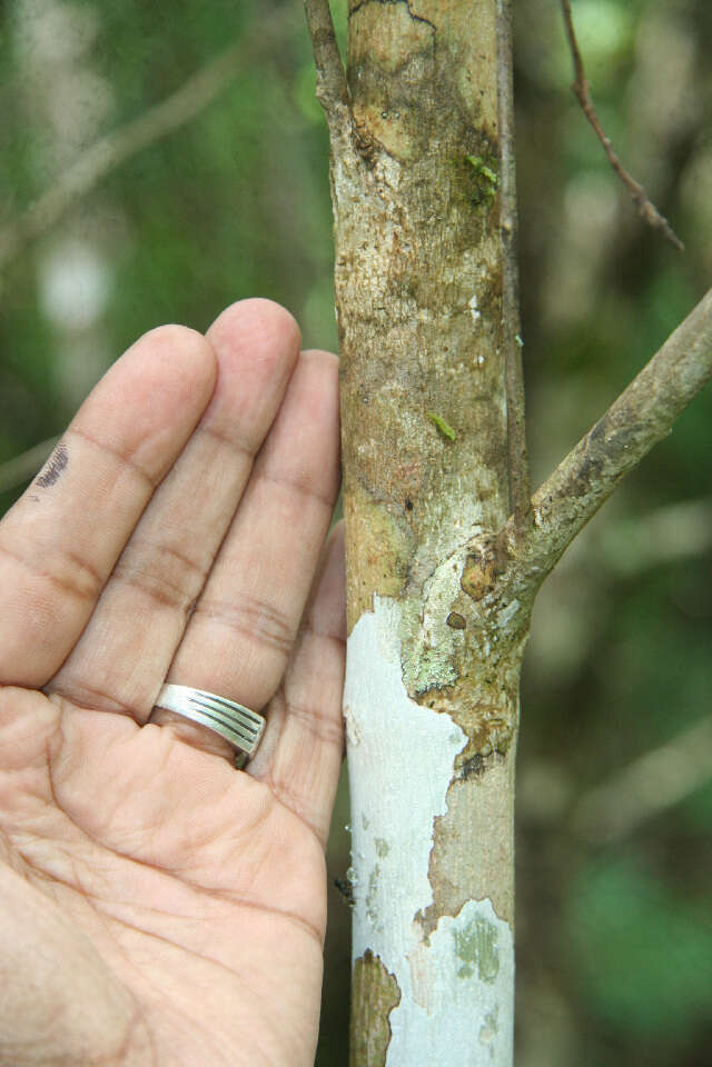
> Need the silver ring at x=216, y=717's length.
A) 2.0 cm B) 3.5 cm
A) 2.0 cm
> What's the distance to the silver ring at x=216, y=717 from the camera position?
A) 102.9 cm B) 48.1 cm C) 22.4 cm D) 10.5 cm
C) 22.4 cm
